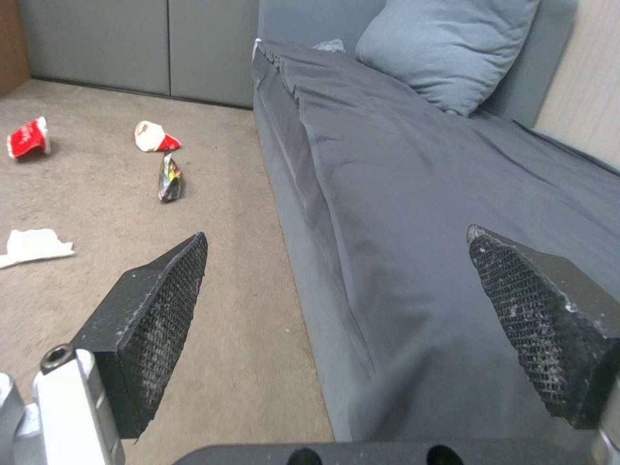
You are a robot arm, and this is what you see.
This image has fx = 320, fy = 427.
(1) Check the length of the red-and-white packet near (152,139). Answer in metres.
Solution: I'd guess 0.115 metres.
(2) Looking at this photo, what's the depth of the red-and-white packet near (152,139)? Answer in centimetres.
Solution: 105.5 centimetres from the camera.
